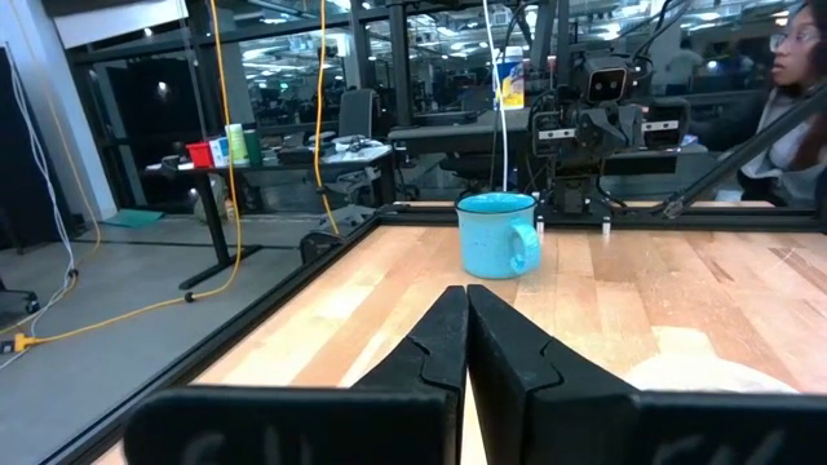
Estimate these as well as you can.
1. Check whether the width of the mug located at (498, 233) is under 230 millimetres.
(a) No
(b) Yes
(b) Yes
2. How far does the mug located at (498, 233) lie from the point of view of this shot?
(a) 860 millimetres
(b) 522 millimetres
(b) 522 millimetres
